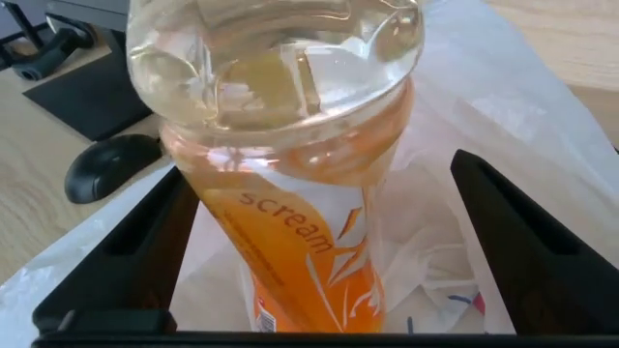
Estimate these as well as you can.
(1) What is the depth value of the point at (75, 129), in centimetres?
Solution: around 35.8 cm
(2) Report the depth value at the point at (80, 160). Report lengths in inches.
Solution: around 10.9 in
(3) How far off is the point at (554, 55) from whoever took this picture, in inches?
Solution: around 13.0 in
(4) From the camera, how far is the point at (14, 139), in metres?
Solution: around 0.362 m
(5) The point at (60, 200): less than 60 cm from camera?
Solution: yep
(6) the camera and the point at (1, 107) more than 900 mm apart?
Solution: nope
